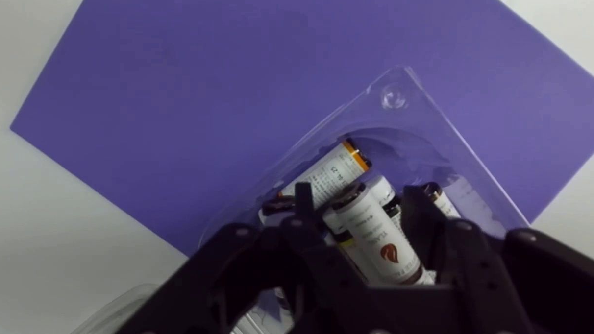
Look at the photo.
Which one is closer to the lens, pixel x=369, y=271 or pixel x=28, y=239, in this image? Pixel x=369, y=271.
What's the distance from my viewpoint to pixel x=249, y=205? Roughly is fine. 25cm.
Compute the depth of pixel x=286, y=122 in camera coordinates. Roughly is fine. 24cm.
